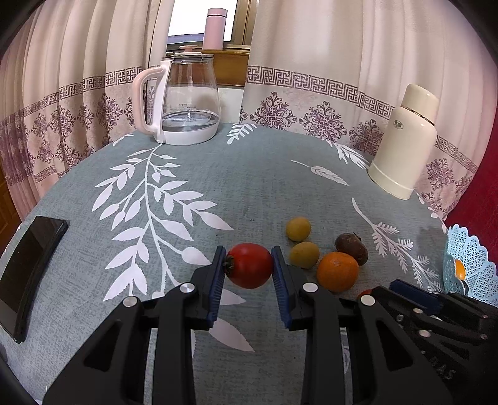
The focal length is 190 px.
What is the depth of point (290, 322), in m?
0.064
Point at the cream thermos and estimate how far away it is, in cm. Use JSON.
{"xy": [405, 143], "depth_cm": 26.8}
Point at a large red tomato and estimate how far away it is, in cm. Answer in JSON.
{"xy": [249, 266], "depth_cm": 10.4}
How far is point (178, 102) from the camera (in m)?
0.319
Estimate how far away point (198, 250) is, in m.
0.173
